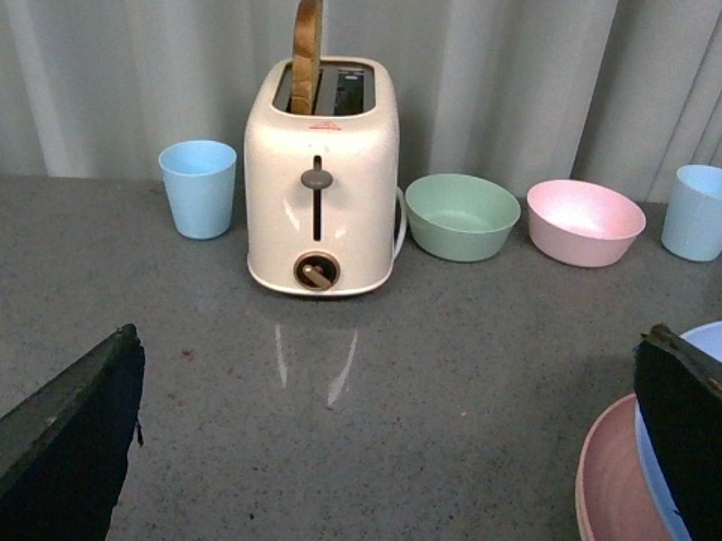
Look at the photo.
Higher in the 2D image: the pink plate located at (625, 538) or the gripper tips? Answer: The gripper tips are higher in the 2D image.
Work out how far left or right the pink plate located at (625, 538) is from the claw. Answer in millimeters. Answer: Around 165 mm to the right.
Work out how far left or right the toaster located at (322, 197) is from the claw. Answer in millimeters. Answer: Around 17 mm to the left.
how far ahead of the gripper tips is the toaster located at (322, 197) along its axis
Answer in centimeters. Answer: 34.0 cm or so.
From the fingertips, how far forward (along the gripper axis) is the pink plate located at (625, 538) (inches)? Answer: About 5.2 in, forward only.
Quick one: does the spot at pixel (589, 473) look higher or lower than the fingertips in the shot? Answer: In the shot, the spot at pixel (589, 473) appears lower than the fingertips.
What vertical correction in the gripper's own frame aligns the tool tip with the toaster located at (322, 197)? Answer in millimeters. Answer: The gripper should go 149 mm down.
